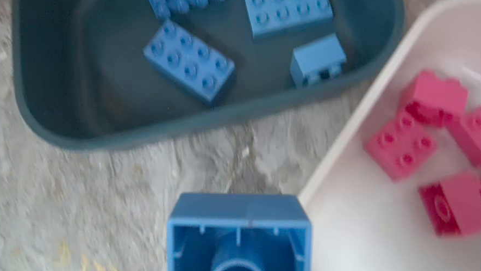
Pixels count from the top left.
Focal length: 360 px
**Pulled directly away from the camera, would the blue lego at (237,238) lead the way ahead of the pink lego at (400,147)?**
no

**For an observer way out past the blue lego at (237,238) and the pink lego at (400,147), facing the camera, which would be the foreground object, the blue lego at (237,238) or the pink lego at (400,147)?**
the pink lego

**Suppose the pink lego at (400,147) gets bumped rightward in the photo. Does that move it toward the centre?**
no

**Would shifting the blue lego at (237,238) a little to the left in the picture bring it closer to the pink lego at (400,147) there?**
no

